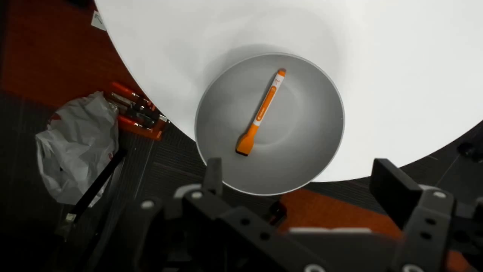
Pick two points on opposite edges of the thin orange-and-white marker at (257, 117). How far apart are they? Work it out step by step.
True size ≈ 11.8 cm
Edge pixels: (240, 154), (280, 69)
Size in pixels = sqrt((280 - 240)^2 + (154 - 69)^2) = 94 px
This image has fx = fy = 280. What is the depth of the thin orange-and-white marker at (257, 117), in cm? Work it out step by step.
Depth = focal length * true size / size in pixels = 280 * 11.8 / 94 = 35.1 cm
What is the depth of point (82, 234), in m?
1.387
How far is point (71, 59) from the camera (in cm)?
104.3
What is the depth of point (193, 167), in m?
1.324
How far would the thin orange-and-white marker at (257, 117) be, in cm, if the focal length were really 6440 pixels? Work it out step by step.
Depth = focal length * true size / size in pixels = 6440 * 11.8 / 94 = 808.4 cm
